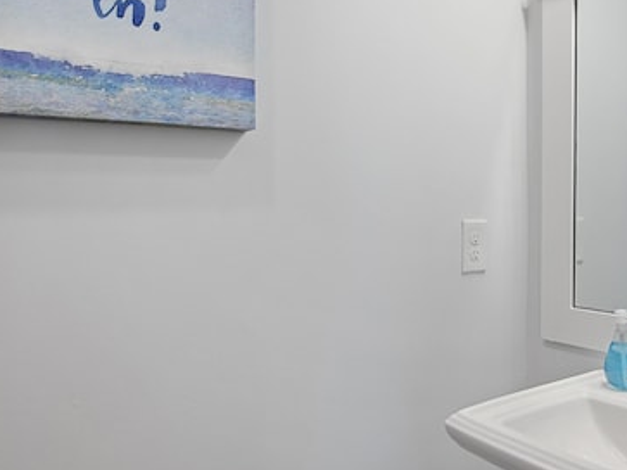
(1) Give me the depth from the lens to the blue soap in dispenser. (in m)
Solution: 1.45
